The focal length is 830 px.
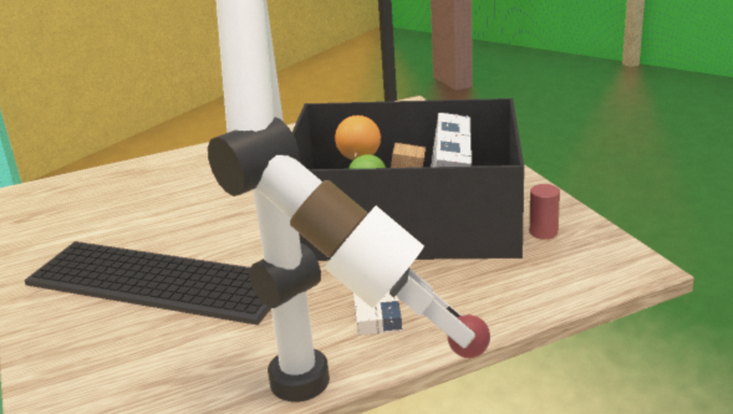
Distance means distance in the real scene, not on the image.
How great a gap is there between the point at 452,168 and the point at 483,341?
0.54 m

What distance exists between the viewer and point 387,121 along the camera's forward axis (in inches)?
62.95

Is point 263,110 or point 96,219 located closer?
point 263,110

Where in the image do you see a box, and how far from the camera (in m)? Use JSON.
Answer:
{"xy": [378, 316], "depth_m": 1.219}

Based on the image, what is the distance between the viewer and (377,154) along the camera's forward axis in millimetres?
1635

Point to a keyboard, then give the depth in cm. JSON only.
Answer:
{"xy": [153, 281], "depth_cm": 136.8}

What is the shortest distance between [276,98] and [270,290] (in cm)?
24.3

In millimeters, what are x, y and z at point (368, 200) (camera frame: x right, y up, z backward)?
(4, 10, -1351)

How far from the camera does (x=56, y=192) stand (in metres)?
1.73

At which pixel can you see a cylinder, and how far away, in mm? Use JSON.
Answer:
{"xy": [544, 211], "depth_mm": 1397}

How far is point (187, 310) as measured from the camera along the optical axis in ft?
4.27

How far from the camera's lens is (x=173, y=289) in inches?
52.79

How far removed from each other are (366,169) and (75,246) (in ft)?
1.81

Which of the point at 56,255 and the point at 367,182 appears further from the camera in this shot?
the point at 56,255

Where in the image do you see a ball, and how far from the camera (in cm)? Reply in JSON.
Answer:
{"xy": [478, 340], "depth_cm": 80.2}

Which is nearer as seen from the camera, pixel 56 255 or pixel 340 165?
pixel 56 255

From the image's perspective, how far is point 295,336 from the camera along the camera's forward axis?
3.523ft

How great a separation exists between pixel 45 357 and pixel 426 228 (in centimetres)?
60.9

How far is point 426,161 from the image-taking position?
1632 millimetres

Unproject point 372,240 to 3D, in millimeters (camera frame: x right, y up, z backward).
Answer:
(6, -32, -788)

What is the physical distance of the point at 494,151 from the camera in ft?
5.27
